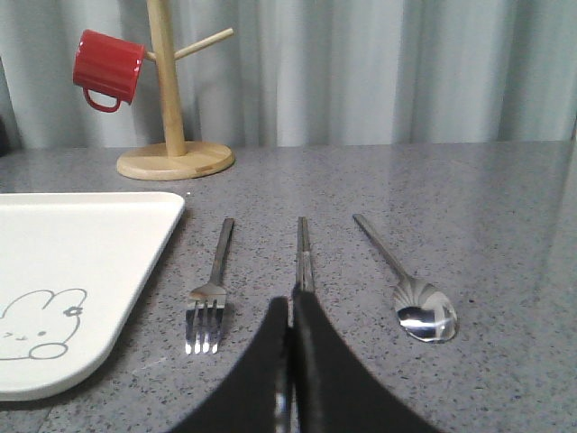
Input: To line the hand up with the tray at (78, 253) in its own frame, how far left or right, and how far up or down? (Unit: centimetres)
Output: left 17.1 and down 9.0
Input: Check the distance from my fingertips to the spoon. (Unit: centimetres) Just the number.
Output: 17.6
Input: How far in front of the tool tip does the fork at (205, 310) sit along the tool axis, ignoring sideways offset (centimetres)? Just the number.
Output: 12.7
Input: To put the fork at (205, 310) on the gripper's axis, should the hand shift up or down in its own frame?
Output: down
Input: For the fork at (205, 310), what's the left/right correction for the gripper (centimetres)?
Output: left 5.2
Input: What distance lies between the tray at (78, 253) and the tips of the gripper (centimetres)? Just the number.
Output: 29.6
